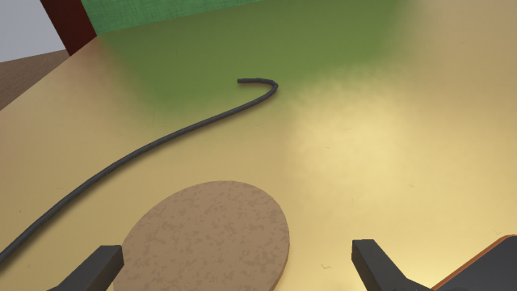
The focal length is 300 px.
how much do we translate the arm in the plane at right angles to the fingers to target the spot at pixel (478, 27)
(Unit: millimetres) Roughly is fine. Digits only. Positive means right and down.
[281, -124]

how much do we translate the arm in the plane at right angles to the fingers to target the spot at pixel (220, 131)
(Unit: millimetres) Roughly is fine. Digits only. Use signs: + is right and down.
[-25, -19]

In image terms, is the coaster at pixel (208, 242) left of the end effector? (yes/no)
yes

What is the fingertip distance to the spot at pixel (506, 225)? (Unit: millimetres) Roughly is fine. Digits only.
135

